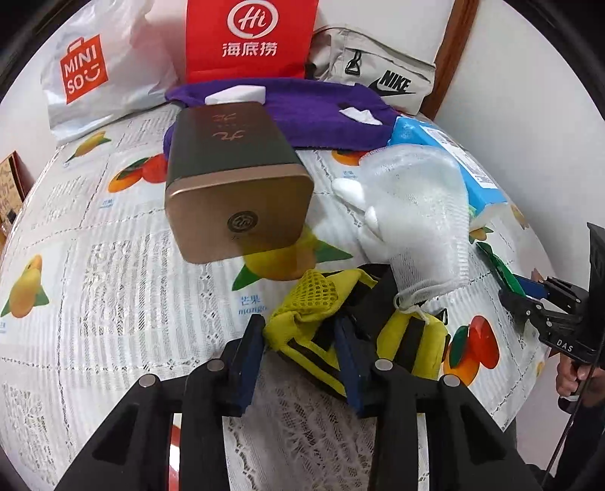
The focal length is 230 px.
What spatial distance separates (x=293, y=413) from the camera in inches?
4.17

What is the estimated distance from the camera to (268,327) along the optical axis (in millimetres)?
112

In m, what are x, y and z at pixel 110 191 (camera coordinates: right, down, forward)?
(-0.185, -0.070, 0.164)

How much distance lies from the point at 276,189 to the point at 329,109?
12.22 inches

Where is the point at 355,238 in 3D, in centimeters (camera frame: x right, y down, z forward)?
(4.5, -1.9, 18.0)

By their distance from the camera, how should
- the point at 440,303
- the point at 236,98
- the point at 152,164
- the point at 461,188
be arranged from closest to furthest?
the point at 461,188 → the point at 440,303 → the point at 152,164 → the point at 236,98

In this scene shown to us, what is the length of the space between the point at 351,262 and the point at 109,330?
0.568 feet

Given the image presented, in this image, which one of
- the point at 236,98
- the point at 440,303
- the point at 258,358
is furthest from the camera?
the point at 236,98

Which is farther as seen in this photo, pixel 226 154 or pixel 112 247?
pixel 112 247

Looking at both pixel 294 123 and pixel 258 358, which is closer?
pixel 258 358

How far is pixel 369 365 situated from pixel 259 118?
0.547 ft

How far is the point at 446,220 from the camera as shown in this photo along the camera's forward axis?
0.119m

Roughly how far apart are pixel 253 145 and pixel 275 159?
0.065 ft

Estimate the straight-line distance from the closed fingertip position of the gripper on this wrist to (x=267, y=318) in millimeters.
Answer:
18

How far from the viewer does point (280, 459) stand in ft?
0.295

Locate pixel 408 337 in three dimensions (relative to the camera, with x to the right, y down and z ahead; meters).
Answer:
(0.064, 0.043, 0.119)

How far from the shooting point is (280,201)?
12.5cm

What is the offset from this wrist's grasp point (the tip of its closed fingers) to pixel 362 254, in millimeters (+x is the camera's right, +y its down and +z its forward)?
(49, -41, 42)

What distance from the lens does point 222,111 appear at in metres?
0.145

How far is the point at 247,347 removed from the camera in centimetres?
8.8

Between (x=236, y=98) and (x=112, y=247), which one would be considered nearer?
(x=112, y=247)

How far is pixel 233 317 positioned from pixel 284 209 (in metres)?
0.069

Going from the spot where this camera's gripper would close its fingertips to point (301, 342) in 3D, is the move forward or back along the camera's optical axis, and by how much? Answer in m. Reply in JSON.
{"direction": "back", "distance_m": 0.018}

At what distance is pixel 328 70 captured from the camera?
0.359 meters

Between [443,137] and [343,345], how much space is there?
298mm

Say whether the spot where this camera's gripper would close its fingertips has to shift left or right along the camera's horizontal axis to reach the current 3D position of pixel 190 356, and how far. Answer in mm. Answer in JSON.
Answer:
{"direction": "left", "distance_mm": 60}

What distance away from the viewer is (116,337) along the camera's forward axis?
0.104 meters
